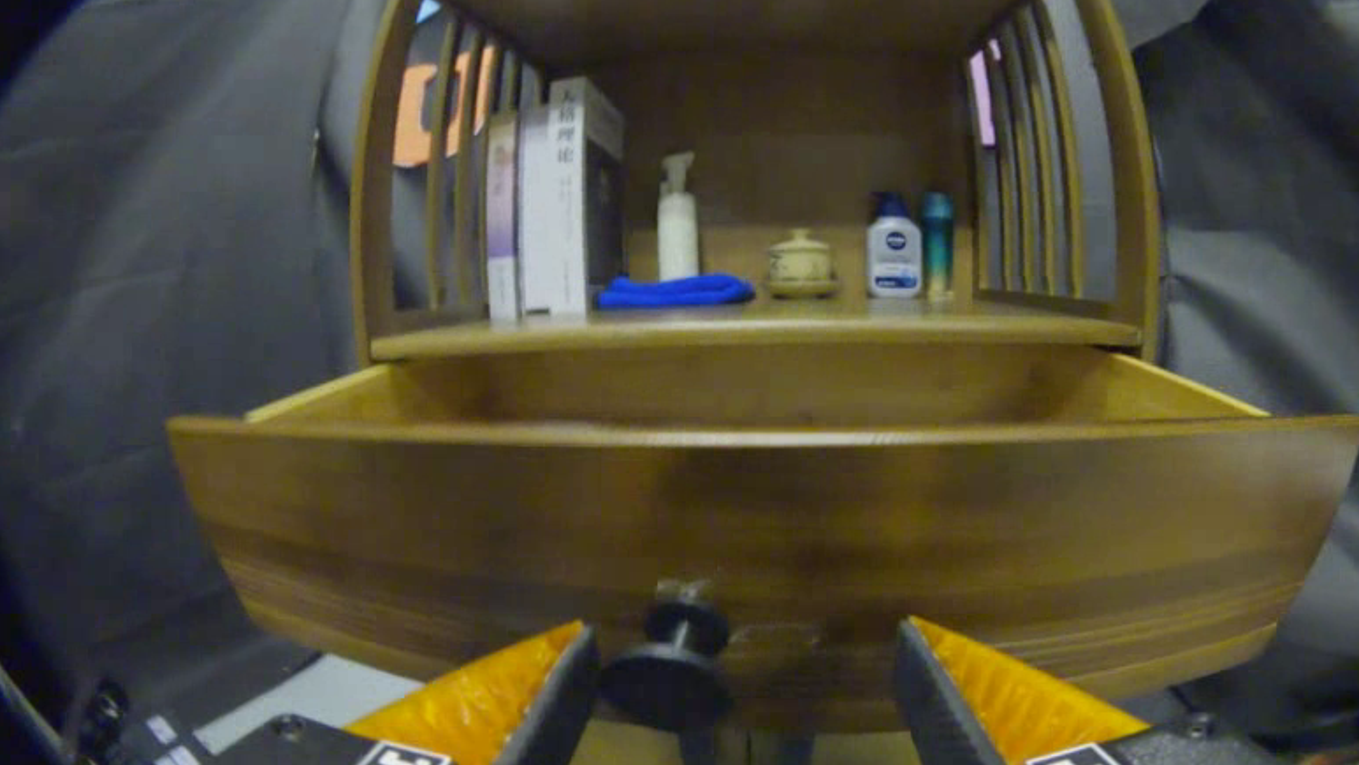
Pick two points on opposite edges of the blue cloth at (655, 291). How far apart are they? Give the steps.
Real size ~ 14.4 cm
Edge pixels: (603, 293), (753, 290)
Size in the image = sqrt((753 - 603)**2 + (293 - 290)**2) = 150 px
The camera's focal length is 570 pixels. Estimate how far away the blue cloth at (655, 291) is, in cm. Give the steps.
Distance = focal length * real size / size in the image = 570 * 14.4 / 150 = 54.7 cm
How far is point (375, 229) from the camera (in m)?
0.320
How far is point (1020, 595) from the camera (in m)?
0.163
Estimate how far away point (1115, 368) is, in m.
0.310
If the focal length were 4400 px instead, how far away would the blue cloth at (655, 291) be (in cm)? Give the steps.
Distance = focal length * real size / size in the image = 4400 * 14.4 / 150 = 422.4 cm
